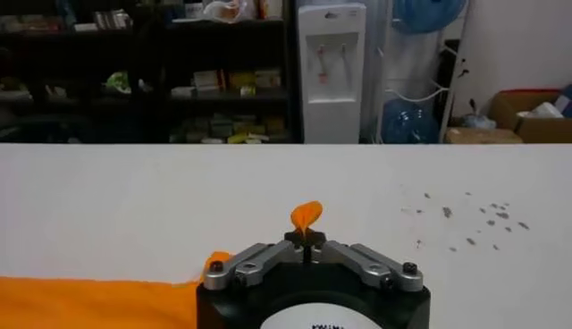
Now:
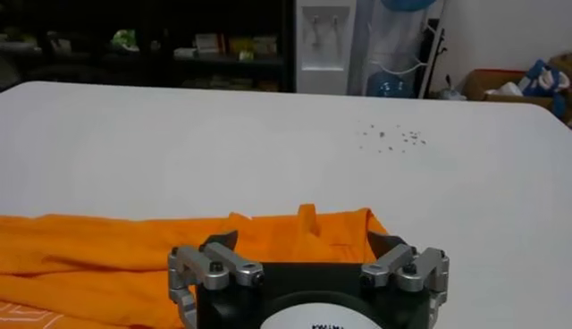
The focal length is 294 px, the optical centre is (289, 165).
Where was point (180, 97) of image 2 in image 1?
[144, 160]
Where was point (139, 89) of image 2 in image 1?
[95, 149]
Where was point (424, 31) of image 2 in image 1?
[440, 53]
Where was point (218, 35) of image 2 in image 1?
[217, 71]
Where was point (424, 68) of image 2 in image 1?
[445, 93]
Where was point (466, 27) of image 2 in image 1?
[487, 46]
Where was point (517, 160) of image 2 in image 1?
out of view
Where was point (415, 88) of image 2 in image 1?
[435, 115]
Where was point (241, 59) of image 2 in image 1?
[243, 95]
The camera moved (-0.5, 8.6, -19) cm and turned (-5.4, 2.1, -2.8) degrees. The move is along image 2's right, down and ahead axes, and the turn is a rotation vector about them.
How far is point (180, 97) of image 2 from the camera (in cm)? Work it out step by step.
In image 1: (144, 160)
Lens distortion: small
With the camera's turn undone = (144, 160) rotated by (5.4, -2.1, 2.8) degrees = (130, 124)
Parallax in x = 130 - 180 = -50 px
Pixels from centre = 130 - 289 = -159 px
Depth = (focal length * move right - pixels from centre * move ahead) / parallax = (294 * (-0.5) - (-159) * (-19)) / (-50) = (-147 - 3021) / (-50) = -3168 / (-50) = 63.4 cm
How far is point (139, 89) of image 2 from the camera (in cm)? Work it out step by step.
In image 1: (95, 149)
Lens distortion: small
With the camera's turn undone = (95, 149) rotated by (5.4, -2.1, 2.8) degrees = (79, 110)
Parallax in x = 79 - 139 = -60 px
Pixels from centre = 79 - 289 = -210 px
Depth = (focal length * move right - pixels from centre * move ahead) / parallax = (294 * (-0.5) - (-210) * (-19)) / (-60) = (-147 - 3990) / (-60) = -4137 / (-60) = 69.0 cm
